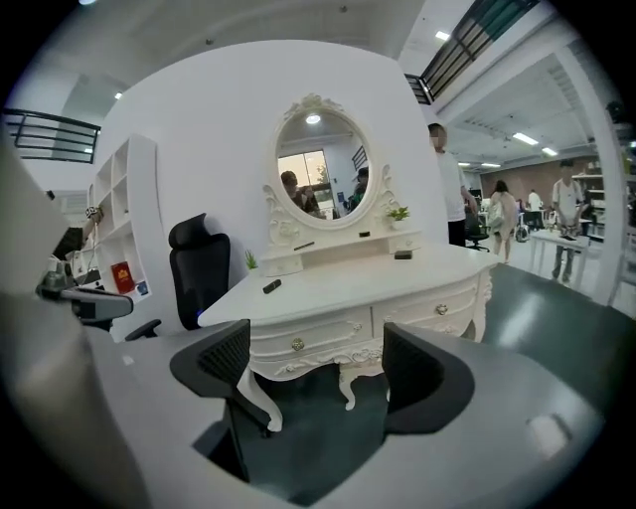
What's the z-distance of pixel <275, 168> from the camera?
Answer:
The depth is 64.6 cm.
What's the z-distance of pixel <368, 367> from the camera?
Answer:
The depth is 47.8 cm.
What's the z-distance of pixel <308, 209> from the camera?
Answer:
The depth is 72.5 cm.
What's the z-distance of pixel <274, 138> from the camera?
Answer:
The depth is 61.5 cm.
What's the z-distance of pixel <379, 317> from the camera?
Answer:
The depth is 36.2 cm.
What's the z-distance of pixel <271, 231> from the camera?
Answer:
The depth is 70.2 cm.
